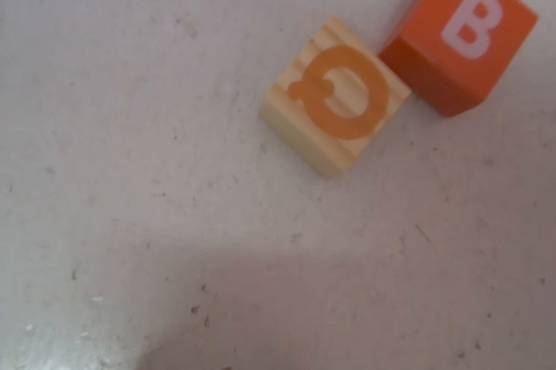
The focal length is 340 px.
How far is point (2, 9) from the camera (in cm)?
10.5
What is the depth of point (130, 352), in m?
0.11
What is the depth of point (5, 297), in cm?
10.4
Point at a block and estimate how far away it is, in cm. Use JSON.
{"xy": [463, 31], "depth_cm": 9.7}
